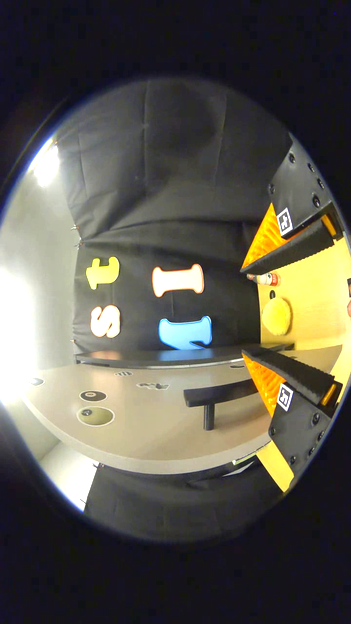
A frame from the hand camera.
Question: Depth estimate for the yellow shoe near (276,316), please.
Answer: around 0.574 m

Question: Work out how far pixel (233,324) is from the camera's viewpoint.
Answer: around 0.878 m

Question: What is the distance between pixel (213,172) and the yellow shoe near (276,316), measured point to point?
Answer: around 0.813 m

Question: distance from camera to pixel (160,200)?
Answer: around 0.769 m

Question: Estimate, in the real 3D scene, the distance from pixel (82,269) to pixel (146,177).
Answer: around 0.762 m

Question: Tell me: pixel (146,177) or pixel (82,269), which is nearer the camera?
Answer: pixel (146,177)

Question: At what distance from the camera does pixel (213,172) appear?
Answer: around 0.615 m

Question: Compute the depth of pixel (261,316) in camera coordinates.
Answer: around 0.850 m

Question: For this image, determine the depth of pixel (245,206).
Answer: around 0.763 m

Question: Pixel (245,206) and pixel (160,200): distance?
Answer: around 0.592 m

